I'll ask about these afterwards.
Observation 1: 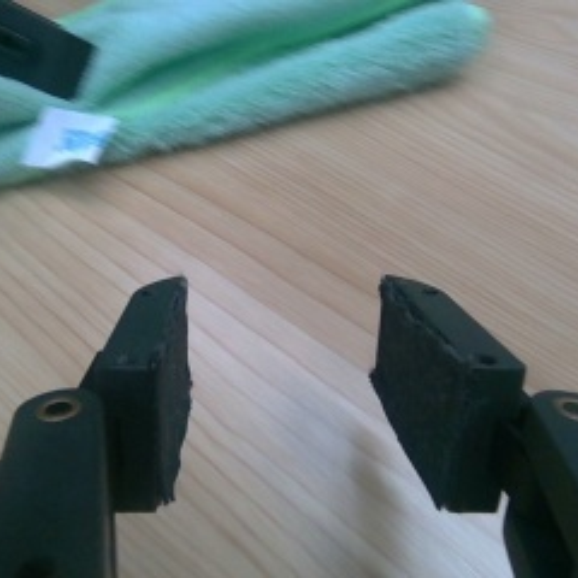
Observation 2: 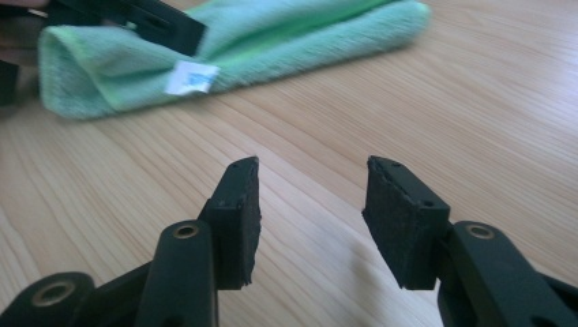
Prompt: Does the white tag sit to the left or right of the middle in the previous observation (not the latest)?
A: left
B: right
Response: A

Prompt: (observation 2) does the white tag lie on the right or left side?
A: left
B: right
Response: A

